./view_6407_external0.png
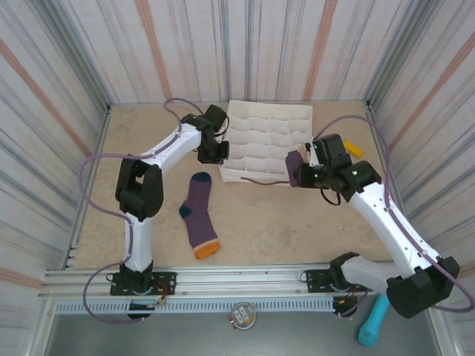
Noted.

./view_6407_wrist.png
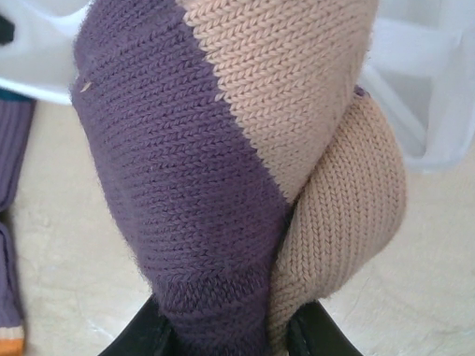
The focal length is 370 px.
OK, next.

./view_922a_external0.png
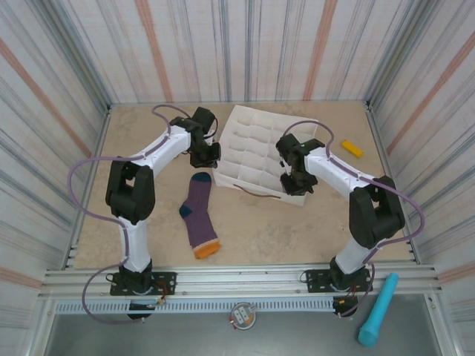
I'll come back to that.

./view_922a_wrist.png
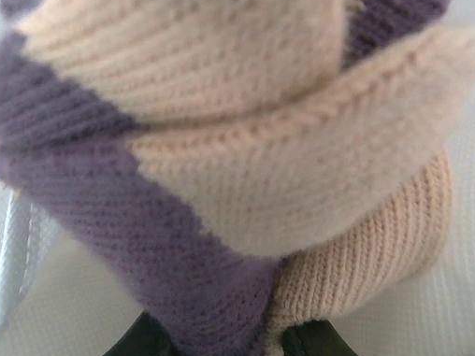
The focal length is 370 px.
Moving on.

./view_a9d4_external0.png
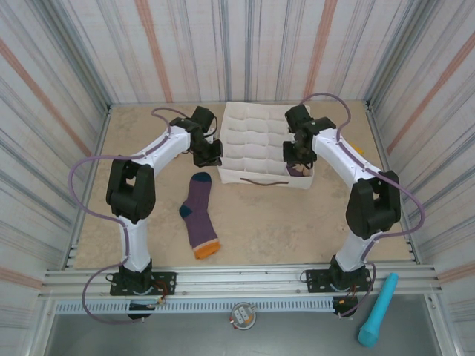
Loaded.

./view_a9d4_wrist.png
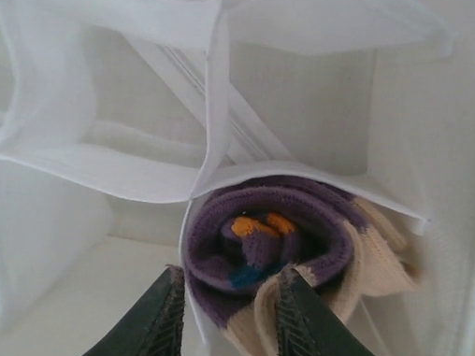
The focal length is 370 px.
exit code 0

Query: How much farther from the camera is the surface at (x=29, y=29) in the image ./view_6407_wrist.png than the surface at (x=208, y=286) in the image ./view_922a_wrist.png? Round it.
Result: 21 centimeters
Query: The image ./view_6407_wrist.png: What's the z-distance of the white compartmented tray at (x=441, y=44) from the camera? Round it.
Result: 26 centimeters
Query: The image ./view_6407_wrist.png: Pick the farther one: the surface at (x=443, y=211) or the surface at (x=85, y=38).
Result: the surface at (x=443, y=211)
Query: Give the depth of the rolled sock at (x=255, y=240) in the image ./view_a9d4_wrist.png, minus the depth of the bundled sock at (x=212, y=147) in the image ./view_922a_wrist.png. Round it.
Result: 7 centimeters
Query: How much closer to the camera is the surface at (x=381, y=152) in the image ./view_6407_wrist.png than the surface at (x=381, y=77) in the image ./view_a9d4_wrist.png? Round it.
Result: 12 centimeters
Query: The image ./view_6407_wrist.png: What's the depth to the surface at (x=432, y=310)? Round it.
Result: 26 centimeters
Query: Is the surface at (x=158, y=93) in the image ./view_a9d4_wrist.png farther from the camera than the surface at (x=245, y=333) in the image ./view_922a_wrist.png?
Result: yes
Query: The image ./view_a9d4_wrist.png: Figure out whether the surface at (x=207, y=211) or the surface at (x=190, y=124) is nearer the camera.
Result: the surface at (x=207, y=211)
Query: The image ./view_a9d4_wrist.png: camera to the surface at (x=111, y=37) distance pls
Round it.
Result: 20 centimeters
